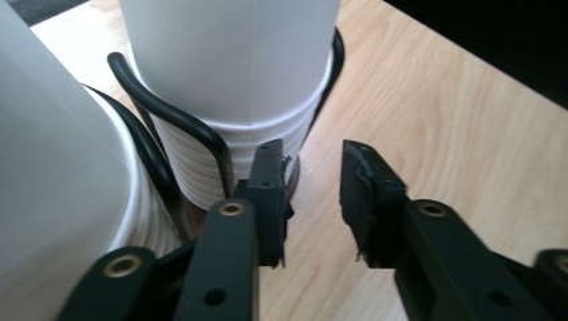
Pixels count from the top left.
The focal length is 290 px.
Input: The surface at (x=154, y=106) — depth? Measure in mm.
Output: 104
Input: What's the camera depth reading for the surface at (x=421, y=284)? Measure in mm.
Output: 70
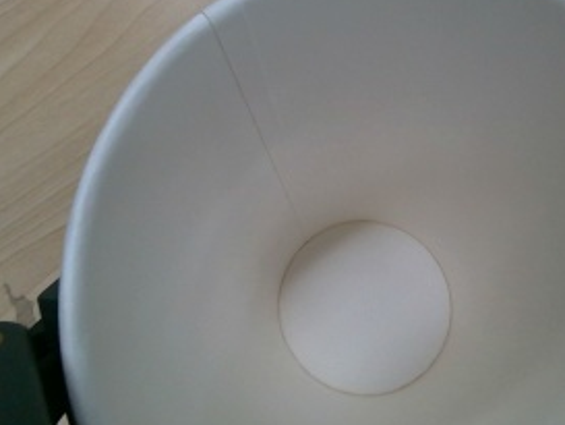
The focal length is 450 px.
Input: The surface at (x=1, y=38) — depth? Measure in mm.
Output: 204
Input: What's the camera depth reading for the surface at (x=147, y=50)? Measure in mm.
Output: 196
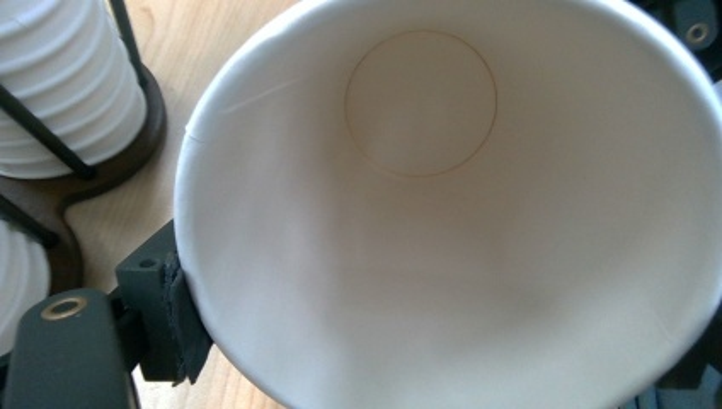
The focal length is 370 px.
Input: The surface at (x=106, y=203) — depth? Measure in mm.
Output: 197
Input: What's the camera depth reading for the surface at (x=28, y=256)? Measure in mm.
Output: 153
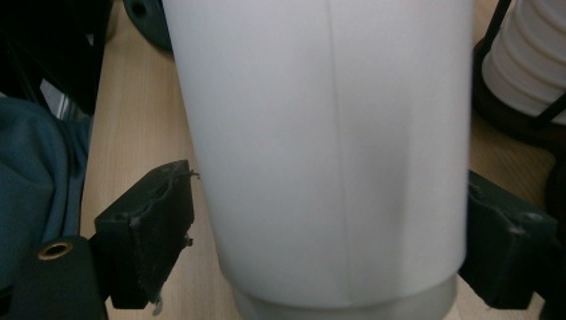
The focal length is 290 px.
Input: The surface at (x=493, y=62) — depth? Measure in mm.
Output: 185
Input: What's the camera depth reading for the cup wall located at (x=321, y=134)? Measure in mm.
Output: 53
